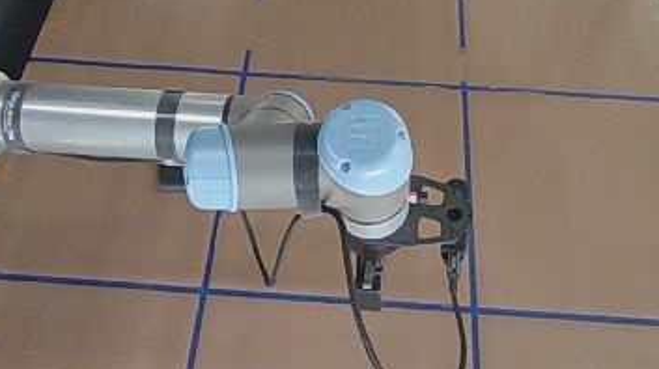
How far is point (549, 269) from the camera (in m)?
1.044
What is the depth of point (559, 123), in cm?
119.3
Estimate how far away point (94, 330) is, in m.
0.987
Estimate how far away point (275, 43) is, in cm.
130.0
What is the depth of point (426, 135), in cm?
118.2
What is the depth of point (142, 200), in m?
1.107
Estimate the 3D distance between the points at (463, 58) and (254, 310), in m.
0.589
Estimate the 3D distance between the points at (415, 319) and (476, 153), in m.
0.305
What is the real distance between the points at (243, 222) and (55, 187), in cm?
31.7
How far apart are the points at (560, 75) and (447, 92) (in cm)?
21.4
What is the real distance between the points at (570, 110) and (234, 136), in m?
0.800
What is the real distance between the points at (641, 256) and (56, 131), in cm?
85.5
